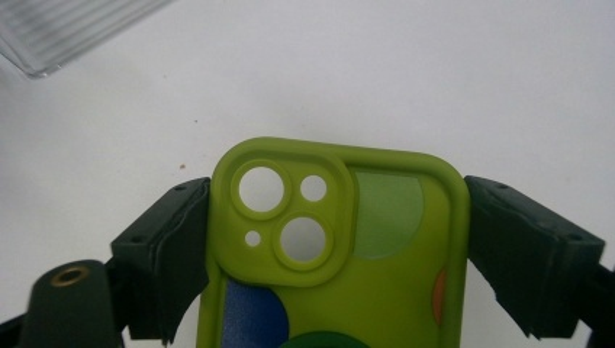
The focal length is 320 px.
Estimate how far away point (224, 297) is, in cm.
8.8
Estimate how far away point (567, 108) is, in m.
0.178
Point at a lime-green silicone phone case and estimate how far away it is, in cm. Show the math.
Position in the image: (335, 255)
Edge pixels: (208, 240), (464, 260)
Apparent size = √((464 − 208)² + (260 − 240)²) = 257 px
Real size ≈ 7.1 cm
Depth = focal length × real size / apparent size = 320 × 7.1 / 257 = 8.8 cm
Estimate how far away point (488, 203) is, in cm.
8.0
